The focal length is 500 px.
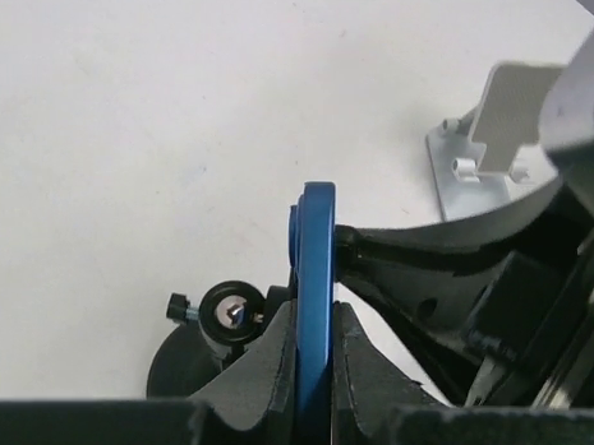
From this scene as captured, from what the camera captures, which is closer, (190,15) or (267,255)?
(267,255)

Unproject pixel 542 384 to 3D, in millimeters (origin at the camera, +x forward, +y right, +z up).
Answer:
(109, 56, -37)

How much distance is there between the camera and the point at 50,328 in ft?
1.121

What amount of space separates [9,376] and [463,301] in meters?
0.308

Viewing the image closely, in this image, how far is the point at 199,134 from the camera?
0.416 m

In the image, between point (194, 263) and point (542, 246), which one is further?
point (194, 263)

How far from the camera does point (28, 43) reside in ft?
1.417

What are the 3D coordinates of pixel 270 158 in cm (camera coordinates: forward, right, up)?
(41.5, -2.1, 5.1)

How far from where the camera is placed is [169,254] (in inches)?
14.65

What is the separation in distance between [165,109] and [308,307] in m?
0.345

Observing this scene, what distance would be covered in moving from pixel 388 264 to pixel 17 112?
1.174 ft

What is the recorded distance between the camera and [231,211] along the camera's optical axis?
39.2 cm

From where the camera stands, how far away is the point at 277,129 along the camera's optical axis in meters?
0.427

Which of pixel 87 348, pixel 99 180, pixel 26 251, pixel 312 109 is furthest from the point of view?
pixel 312 109

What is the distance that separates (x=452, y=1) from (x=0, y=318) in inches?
19.32

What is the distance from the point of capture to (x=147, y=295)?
35.8 cm

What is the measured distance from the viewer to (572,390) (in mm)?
93
